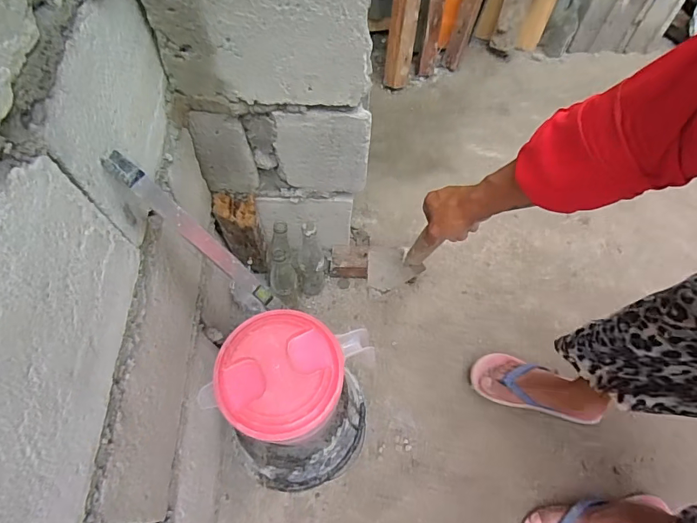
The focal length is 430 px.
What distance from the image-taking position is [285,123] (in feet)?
2.320

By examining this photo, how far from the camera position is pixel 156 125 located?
598 mm

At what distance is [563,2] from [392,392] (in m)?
1.316

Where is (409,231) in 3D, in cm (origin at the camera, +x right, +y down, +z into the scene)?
(15.7, -7.7, 111.3)

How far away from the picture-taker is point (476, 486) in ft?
2.684

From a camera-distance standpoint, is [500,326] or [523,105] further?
[523,105]

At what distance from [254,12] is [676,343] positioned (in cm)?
64.9

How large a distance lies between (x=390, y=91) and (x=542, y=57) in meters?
0.568

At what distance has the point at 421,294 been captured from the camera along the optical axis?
1.032 meters

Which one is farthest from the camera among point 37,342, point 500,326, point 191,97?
point 500,326

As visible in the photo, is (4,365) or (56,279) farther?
(56,279)

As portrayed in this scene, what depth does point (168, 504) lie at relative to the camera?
1.932 feet

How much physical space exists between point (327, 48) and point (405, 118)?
0.759 meters

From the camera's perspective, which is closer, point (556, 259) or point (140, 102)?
point (140, 102)

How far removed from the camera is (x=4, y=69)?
1.037 feet

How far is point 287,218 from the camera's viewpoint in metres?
0.945

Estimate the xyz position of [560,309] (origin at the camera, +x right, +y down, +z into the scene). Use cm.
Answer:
(49.0, 11.1, 100.4)

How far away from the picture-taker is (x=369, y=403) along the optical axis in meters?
0.899

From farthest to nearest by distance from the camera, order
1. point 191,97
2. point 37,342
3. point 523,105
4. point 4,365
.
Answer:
1. point 523,105
2. point 191,97
3. point 37,342
4. point 4,365

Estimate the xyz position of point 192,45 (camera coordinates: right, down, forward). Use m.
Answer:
(-0.212, -0.294, 0.590)

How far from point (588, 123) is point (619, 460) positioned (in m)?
0.811

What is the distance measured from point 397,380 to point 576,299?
47.3 centimetres

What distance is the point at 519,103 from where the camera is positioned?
1377 mm
